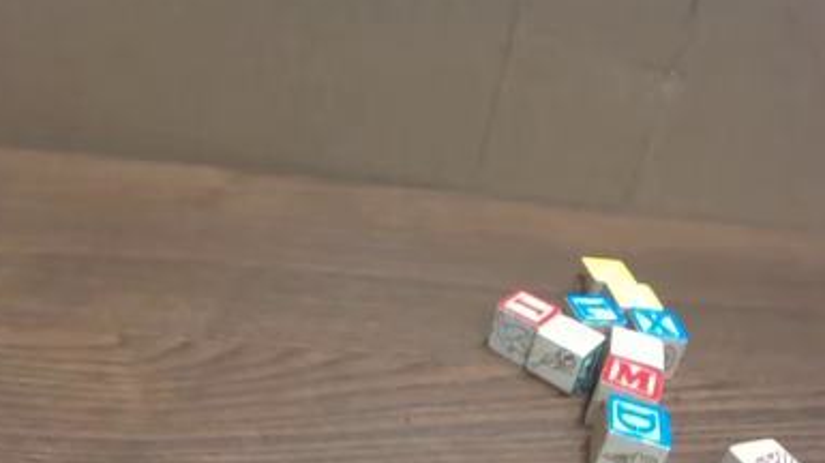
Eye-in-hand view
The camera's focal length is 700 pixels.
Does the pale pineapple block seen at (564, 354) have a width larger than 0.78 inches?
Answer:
Yes.
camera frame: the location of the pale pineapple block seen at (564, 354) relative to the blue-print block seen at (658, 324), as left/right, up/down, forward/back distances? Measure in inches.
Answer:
2.6 inches left, then 0.6 inches down, then 1.1 inches back.
